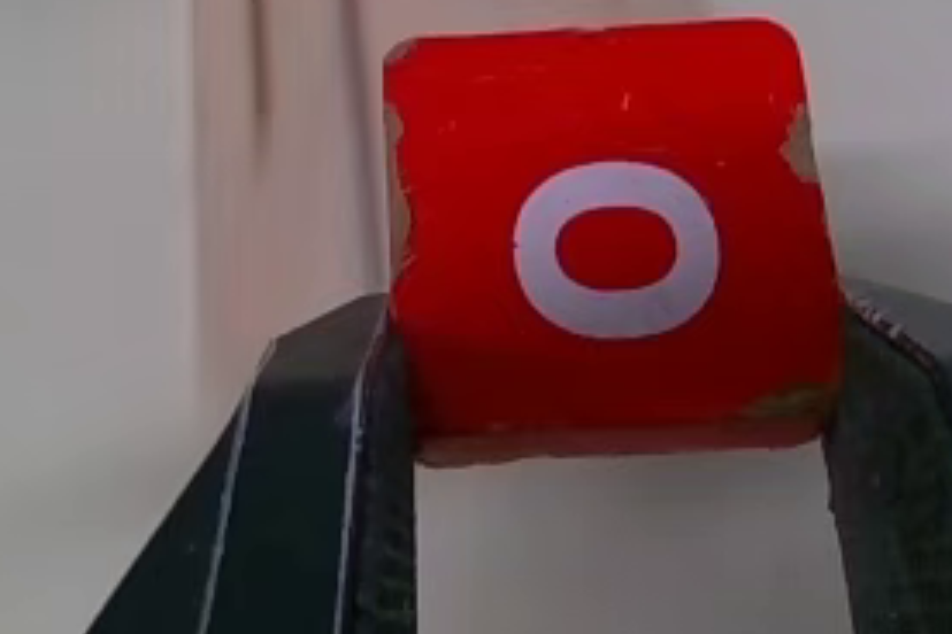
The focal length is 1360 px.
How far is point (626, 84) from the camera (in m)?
0.101
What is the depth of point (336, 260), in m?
0.152
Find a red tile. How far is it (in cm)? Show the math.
Position in the image: (612, 270)
Edges: (397, 252), (824, 227)
Size in pixels = √((824 - 397)² + (252 - 227)²) = 428 px
True size ≈ 3.0 cm
Distance from the camera = focal length × true size / size in pixels = 1360 × 3.0 / 428 = 9.5 cm
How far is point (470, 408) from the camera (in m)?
0.092
